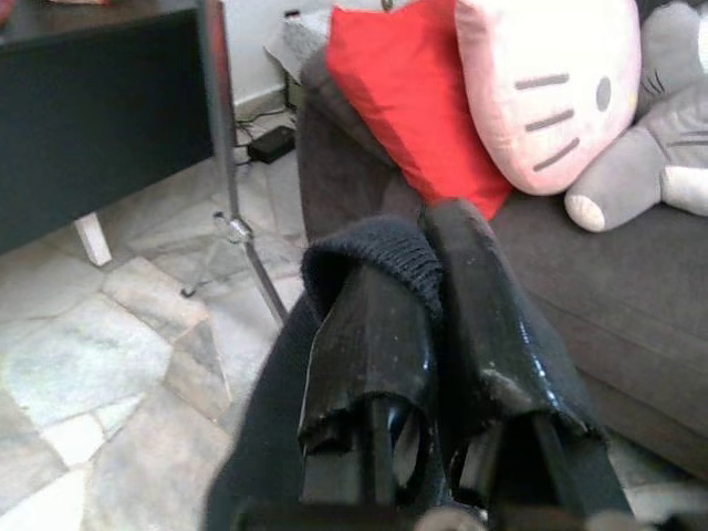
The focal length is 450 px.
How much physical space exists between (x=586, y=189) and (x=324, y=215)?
49.9 centimetres

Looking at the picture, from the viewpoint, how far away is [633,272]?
2.077 ft

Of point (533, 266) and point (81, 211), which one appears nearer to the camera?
point (533, 266)

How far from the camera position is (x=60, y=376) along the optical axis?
88.7cm

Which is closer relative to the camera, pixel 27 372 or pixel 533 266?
pixel 533 266

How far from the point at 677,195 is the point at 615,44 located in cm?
22.8

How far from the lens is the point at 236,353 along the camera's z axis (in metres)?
0.965

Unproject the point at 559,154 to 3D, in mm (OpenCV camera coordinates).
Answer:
(274, -140, 601)

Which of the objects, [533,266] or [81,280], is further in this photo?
[81,280]

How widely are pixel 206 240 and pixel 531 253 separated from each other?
0.864 metres

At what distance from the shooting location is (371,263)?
63 millimetres

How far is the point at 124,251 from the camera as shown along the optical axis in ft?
3.801

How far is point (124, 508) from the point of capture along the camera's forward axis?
2.391 feet

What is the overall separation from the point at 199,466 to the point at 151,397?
178 mm

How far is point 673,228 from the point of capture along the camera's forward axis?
656 mm

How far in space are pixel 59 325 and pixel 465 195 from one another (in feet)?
2.936

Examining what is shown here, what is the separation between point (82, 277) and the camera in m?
1.081

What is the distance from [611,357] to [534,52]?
45.5 cm

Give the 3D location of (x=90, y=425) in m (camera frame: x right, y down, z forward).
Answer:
(-0.486, 0.305, 0.822)

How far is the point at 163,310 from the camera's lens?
1032 mm

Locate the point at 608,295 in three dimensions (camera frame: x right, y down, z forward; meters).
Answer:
(0.364, 0.053, 0.642)
